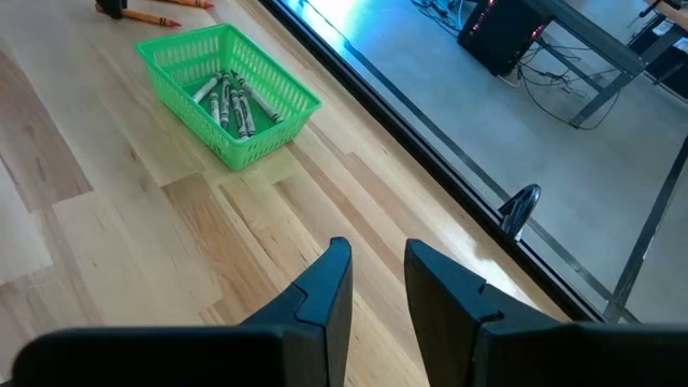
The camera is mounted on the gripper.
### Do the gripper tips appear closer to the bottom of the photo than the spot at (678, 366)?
No.

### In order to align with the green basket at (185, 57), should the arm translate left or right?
Left.

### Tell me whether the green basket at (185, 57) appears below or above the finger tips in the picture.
Above.

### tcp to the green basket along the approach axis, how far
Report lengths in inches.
11.7 in.

